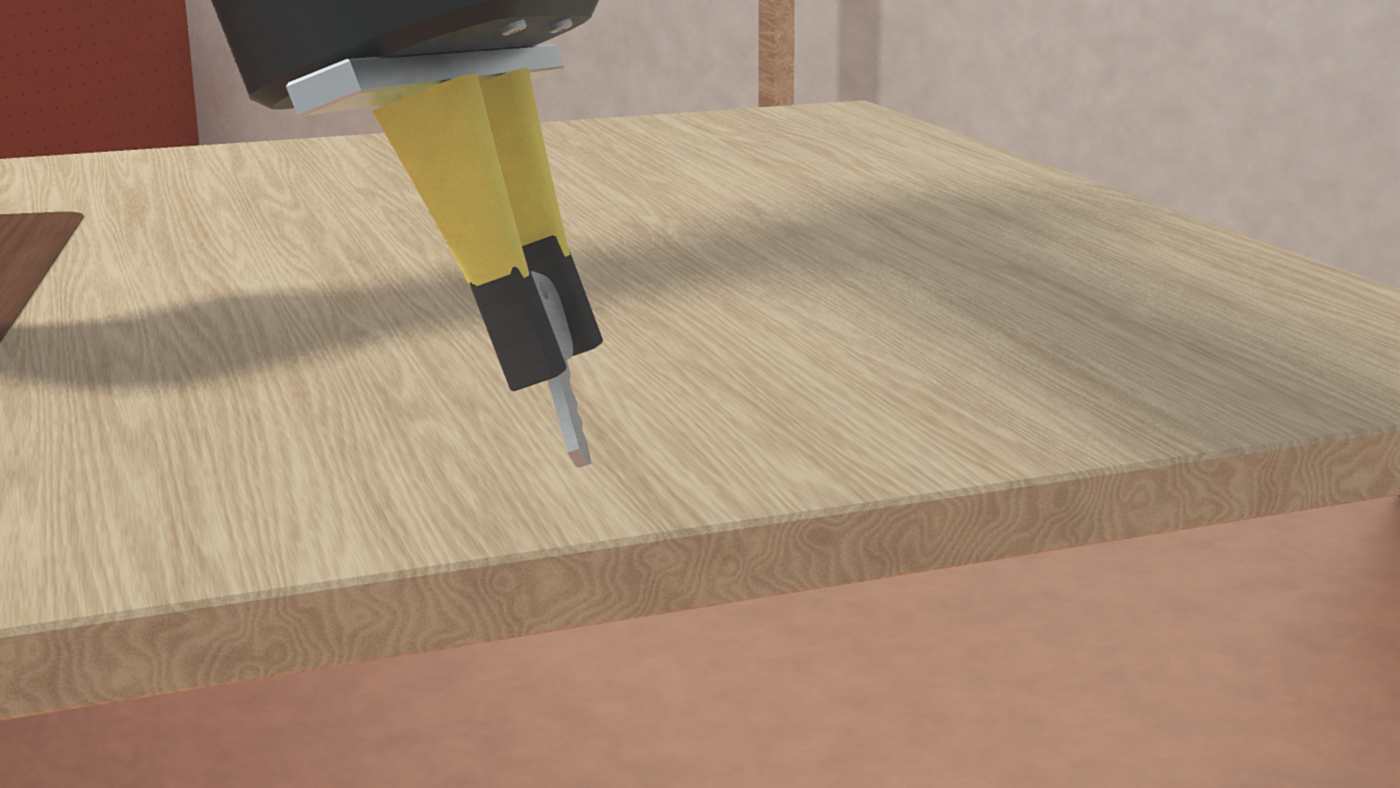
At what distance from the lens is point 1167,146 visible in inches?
144.68

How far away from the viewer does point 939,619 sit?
7.813ft

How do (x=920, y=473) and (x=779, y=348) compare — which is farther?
(x=779, y=348)

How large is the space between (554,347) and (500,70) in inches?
2.50

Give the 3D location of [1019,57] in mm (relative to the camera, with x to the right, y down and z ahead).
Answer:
(675, -711, 3788)

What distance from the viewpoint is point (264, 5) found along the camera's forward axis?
12.38 inches

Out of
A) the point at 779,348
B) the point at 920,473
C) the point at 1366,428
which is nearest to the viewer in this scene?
the point at 920,473

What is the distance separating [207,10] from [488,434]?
182.42 inches

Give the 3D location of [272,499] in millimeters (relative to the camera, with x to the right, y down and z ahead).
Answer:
(-146, 36, 611)

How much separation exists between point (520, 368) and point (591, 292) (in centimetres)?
51.2

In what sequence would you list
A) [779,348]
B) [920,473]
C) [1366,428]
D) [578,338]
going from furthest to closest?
[779,348] > [1366,428] > [920,473] > [578,338]

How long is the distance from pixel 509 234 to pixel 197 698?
6.467 ft

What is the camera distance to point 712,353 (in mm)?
767

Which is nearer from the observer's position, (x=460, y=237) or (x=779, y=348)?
(x=460, y=237)

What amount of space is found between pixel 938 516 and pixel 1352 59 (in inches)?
123.43

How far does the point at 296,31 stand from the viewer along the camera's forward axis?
31.4 cm

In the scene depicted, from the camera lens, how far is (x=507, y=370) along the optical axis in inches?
13.91

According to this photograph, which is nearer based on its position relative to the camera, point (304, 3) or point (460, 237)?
point (304, 3)

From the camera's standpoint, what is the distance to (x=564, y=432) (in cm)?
36.4

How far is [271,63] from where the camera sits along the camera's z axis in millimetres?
318

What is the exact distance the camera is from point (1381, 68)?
3417mm

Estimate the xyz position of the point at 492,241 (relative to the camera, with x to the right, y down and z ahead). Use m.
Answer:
(-0.040, -0.030, 0.348)

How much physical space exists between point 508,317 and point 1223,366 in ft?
1.533
